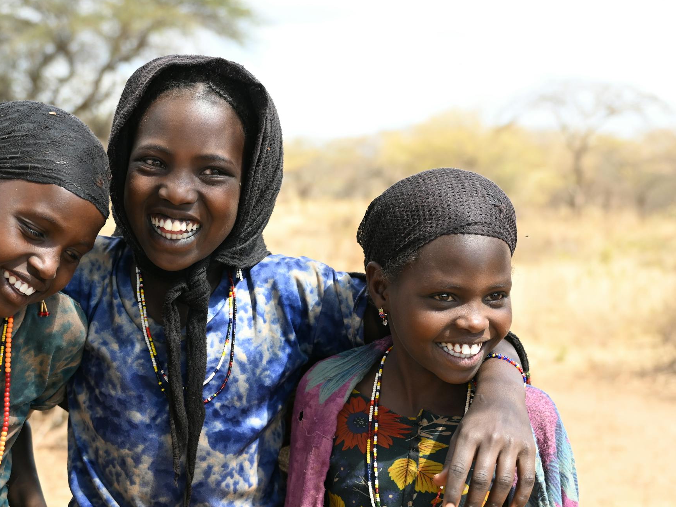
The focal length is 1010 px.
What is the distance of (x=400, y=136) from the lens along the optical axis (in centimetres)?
3796

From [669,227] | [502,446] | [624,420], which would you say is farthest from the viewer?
[669,227]

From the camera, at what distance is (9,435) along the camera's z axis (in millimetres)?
1635

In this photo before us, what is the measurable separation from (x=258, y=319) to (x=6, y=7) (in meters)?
22.5

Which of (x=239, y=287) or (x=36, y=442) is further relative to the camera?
(x=36, y=442)

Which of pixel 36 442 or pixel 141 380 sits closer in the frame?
pixel 141 380

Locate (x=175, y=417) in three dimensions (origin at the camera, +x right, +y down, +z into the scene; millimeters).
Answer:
(-277, 279, 1685)

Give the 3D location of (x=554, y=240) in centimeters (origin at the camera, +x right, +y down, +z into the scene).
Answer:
(380, -21, 1832)

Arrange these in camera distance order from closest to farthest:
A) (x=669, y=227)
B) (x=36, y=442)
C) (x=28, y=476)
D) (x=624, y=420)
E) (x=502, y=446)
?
(x=502, y=446), (x=28, y=476), (x=36, y=442), (x=624, y=420), (x=669, y=227)

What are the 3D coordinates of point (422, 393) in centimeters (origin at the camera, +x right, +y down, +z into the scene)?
(14, 24, 172)

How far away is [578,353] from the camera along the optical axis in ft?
31.4

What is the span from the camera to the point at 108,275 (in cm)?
178

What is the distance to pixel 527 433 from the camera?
1.53 meters

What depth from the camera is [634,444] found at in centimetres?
667

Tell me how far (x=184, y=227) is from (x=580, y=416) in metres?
6.08

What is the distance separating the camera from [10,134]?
1.50 metres

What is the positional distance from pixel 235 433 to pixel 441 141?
98.9 feet

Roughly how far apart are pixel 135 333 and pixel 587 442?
5412 mm

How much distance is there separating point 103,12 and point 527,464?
21.7 m

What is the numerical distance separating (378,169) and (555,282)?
25.4m

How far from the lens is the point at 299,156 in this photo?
36527 mm

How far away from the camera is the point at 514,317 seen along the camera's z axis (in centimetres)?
1009
